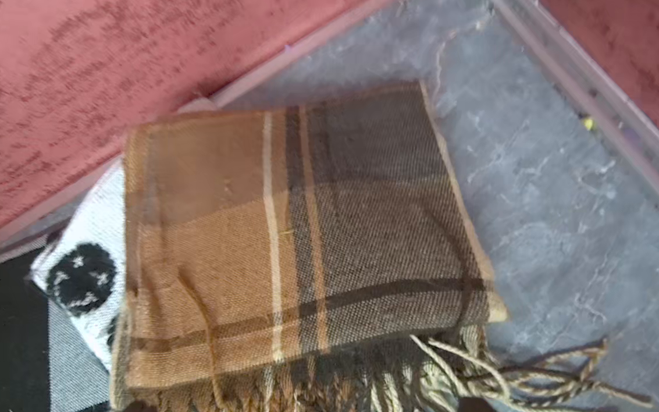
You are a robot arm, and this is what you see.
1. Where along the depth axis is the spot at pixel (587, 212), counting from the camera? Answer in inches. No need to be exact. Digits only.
13
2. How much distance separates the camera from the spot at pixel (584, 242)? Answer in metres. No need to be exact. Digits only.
0.31
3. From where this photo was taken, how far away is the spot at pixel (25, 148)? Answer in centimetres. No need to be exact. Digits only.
41
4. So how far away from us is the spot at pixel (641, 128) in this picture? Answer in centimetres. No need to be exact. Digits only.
37
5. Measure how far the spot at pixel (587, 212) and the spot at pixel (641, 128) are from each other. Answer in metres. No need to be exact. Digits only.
0.11
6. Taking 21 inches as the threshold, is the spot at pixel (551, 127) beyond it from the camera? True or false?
false
